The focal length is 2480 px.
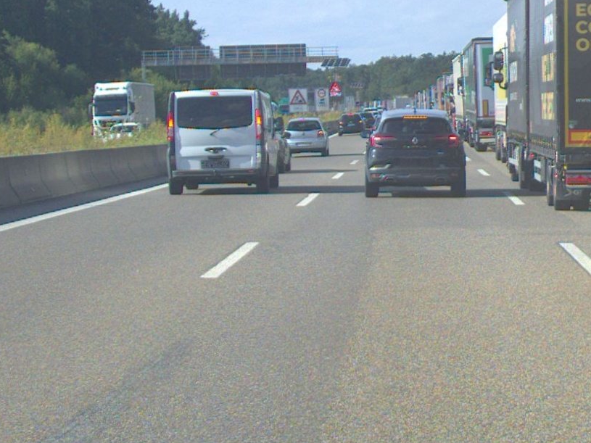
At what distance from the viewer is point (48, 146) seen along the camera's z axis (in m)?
46.2

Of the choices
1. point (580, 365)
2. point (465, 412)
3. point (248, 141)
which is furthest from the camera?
point (248, 141)

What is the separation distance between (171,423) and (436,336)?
4732 millimetres

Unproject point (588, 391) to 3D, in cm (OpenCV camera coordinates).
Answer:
(158, 91, 1338)

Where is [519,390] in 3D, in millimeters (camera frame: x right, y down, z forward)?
(1206, 906, 13391)

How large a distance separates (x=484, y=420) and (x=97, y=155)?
127ft

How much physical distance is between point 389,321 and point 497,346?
202 cm

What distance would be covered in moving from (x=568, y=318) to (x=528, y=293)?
87.8 inches

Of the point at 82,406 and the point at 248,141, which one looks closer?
the point at 82,406

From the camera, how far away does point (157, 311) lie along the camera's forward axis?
18.5 m

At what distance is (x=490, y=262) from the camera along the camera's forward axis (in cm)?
2435

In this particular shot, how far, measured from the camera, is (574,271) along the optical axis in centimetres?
2310

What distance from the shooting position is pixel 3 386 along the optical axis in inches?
535

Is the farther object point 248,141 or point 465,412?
point 248,141

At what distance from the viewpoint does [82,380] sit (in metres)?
13.9

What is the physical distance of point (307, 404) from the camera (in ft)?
42.6

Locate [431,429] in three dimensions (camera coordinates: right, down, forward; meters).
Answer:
(0.65, 0.99, 11.89)

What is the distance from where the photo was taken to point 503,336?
16.8 meters

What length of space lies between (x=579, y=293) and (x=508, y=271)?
3016mm

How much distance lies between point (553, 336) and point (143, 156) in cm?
4184

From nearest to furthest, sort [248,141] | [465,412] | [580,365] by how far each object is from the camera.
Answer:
1. [465,412]
2. [580,365]
3. [248,141]

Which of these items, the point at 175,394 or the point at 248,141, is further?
the point at 248,141

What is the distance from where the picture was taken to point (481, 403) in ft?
42.3
